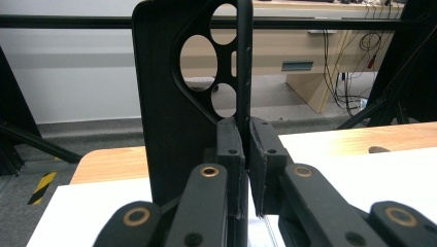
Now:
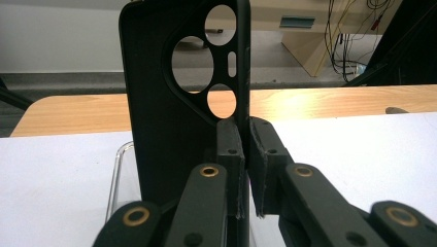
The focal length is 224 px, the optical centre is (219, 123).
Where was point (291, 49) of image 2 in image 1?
[295, 88]
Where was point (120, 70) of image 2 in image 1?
[138, 116]
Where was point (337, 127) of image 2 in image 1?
[322, 167]
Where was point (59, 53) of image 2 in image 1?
[86, 104]
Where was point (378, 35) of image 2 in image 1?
[375, 72]
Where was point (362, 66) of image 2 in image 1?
[365, 100]
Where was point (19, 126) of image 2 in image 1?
[75, 175]
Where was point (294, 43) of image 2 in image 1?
[297, 83]
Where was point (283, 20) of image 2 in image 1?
[284, 64]
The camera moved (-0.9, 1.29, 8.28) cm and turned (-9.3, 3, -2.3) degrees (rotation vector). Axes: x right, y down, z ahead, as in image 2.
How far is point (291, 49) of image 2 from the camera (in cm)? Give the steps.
In image 1: (295, 88)
Lens distortion: small
Without the rotation = (295, 88) rotated by (9.3, -3, 2.3) degrees = (287, 53)
Shift in x = 287 - 291 = -4 px, too small to triangulate
Depth by eye: about 185.9 cm
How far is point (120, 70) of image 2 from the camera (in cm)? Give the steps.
In image 1: (138, 116)
Lens distortion: small
Without the rotation = (138, 116) rotated by (9.3, -3, 2.3) degrees = (124, 75)
Shift in y = 75 - 70 = 5 px, too small to triangulate
Depth by eye: about 126.2 cm
